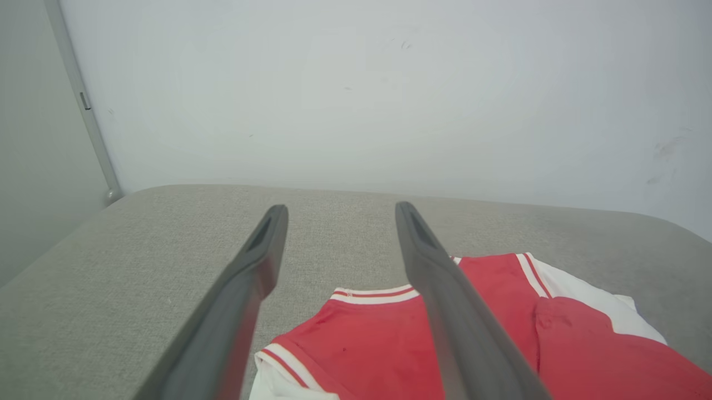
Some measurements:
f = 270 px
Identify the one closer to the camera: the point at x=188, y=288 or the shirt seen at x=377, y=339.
The shirt seen at x=377, y=339
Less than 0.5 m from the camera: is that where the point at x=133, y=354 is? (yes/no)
Yes
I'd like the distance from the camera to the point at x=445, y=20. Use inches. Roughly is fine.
About 20 in
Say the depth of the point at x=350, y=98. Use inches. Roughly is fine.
About 23 in
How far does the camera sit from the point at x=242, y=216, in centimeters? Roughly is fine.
About 40 cm
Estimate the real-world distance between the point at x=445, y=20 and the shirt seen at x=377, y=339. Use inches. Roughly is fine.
About 22 in
